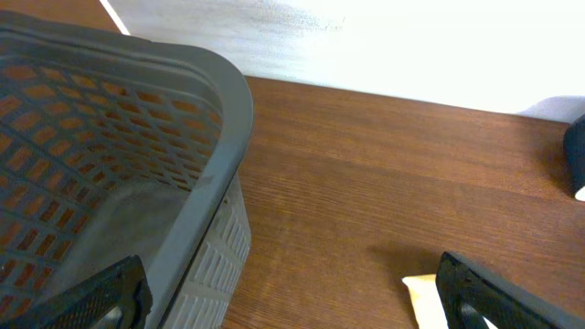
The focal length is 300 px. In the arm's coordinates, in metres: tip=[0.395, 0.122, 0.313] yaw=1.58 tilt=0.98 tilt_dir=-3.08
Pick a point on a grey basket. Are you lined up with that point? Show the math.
Grey basket: pixel (126, 110)
Going straight down, the gripper lands at: (310, 320)
Gap right in the image ≈ -0.174 m
Gap up in the image ≈ 0.177 m
Image right, in the arm's axes = (cos(yaw), sin(yaw)) = (cos(1.58), sin(1.58)) = (-0.009, 1.000)
Image up, in the arm's axes = (-sin(yaw), cos(yaw)) = (-1.000, -0.009)
Move = gap right · image right + gap up · image up = -0.174 · (-0.009, 1.000) + 0.177 · (-1.000, -0.009) = (-0.175, -0.176) m
Goal = tip + move = (0.395, 0.122) + (-0.175, -0.176) = (0.220, -0.054) m
Length of the move = √((-0.175)² + (-0.176)²) = 0.248 m
Lined up (within 0.02 m)? 0.248 ≥ 0.02, so no
